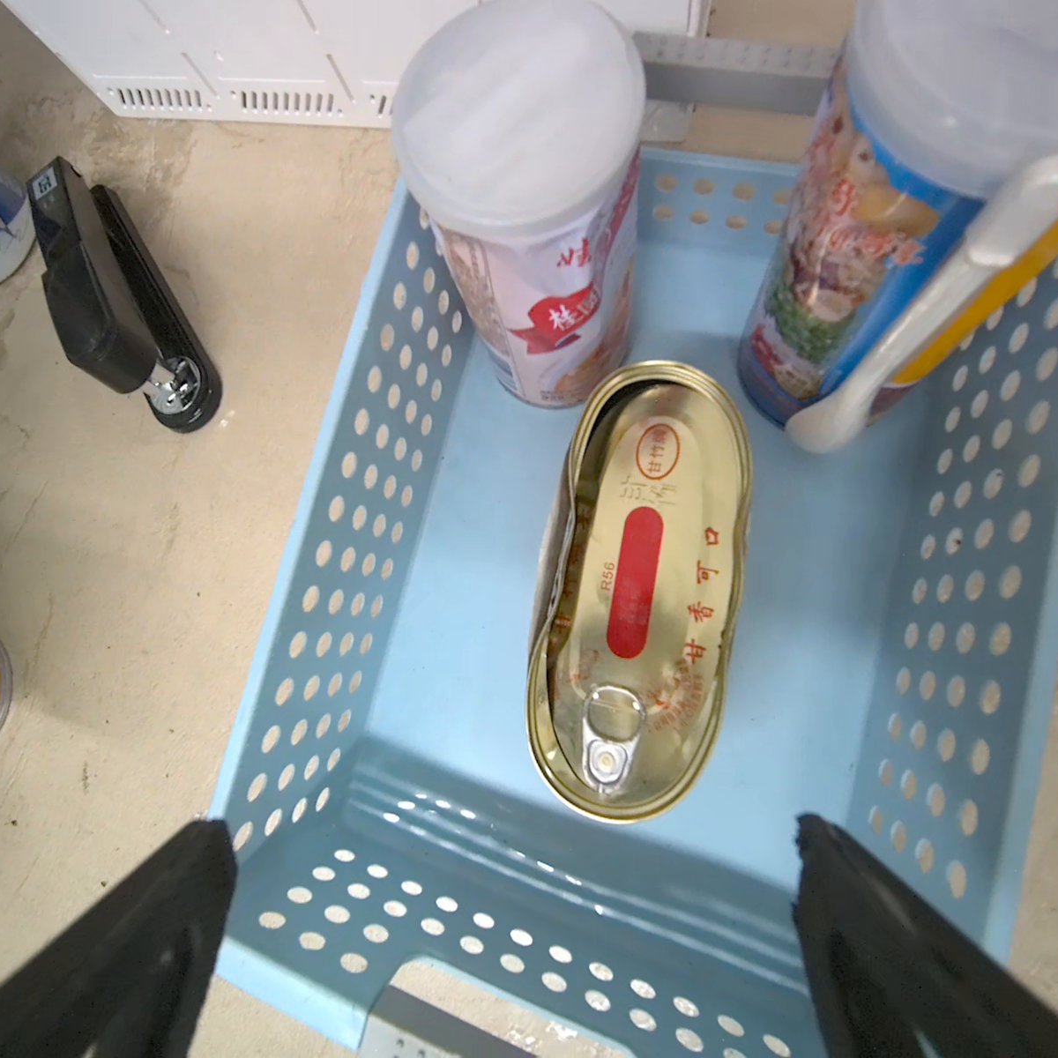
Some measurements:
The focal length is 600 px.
Question: How far apart are the gold oval tin @ (652, 504) and the light blue basket @ (411, 850) in real space, point to point?
Answer: 6.4 inches

Question: Set the gripper width for the gold oval tin: how wide is it?
Answer: 2.7 inches

Question: Where along the depth axis is the gold oval tin, counting from the camera?
Answer: 8.5 inches

